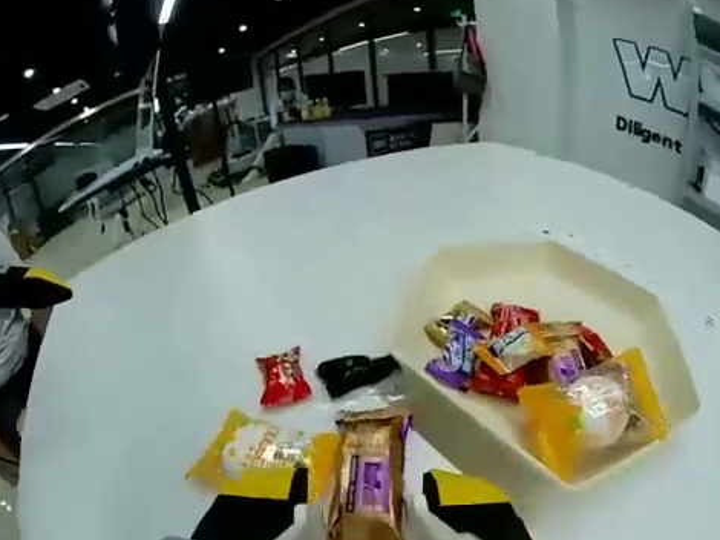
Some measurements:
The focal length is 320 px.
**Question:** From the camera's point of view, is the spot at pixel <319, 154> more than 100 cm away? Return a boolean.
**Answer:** True

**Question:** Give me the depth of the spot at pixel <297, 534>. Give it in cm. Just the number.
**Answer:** 5.6

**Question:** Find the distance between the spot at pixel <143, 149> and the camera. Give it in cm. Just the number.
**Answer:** 66.4

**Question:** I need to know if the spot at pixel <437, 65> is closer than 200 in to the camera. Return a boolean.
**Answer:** True

